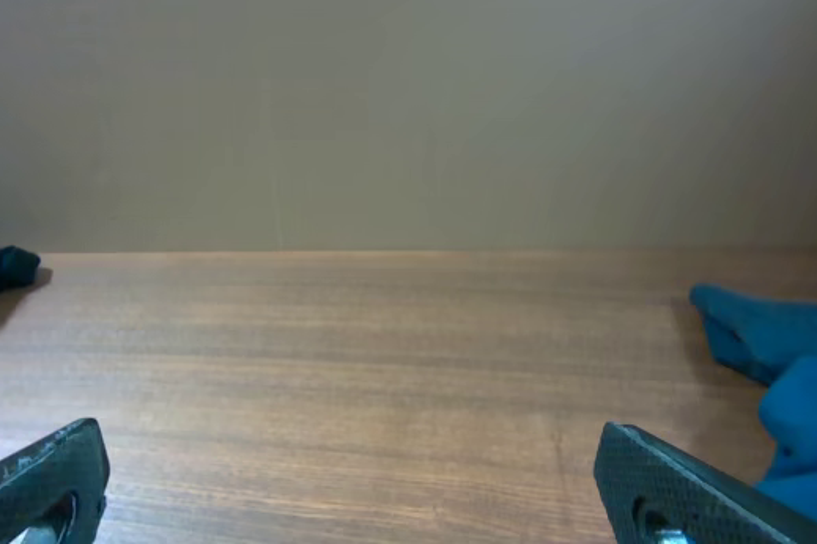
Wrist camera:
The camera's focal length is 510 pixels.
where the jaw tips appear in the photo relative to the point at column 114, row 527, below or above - above
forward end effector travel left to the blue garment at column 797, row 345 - 212 mm
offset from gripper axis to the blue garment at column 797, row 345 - right 286 mm and down 120 mm
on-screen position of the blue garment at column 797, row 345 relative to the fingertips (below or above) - above
